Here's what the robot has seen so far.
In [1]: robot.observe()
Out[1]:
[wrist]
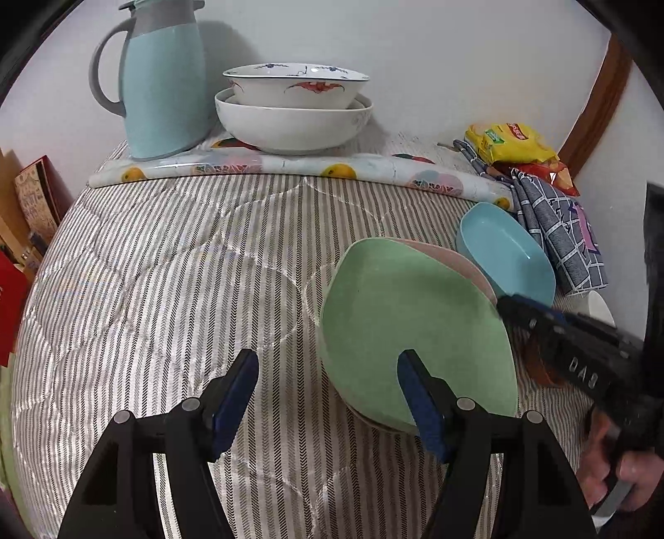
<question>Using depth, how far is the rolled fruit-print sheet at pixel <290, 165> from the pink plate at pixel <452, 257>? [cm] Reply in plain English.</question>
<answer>Around 18.4cm, point to point.</answer>
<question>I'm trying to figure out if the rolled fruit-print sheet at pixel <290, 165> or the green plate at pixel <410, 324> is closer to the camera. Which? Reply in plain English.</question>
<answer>The green plate, I think.</answer>
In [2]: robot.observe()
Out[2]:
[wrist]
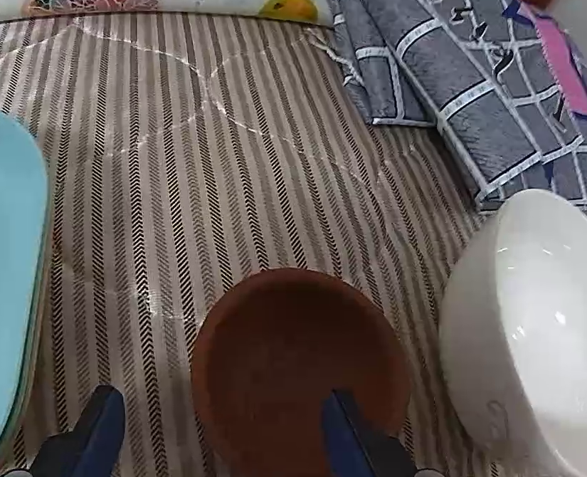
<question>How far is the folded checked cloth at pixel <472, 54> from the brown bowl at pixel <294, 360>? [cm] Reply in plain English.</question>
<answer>Roughly 17.9cm.</answer>
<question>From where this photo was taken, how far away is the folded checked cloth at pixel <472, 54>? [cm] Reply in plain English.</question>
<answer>That's 20.4cm.</answer>
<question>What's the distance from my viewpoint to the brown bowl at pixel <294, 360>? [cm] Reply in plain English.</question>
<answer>The brown bowl at pixel <294, 360> sits about 13.9cm away.</answer>
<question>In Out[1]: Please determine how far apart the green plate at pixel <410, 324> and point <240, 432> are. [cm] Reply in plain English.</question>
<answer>Roughly 13.5cm in a straight line.</answer>
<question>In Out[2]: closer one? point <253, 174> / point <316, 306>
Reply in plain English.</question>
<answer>That would be point <316, 306>.</answer>
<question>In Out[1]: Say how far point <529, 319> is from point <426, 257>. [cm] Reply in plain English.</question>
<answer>~9.4cm</answer>
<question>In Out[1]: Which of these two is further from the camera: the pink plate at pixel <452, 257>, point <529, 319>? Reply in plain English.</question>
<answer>The pink plate at pixel <452, 257>.</answer>
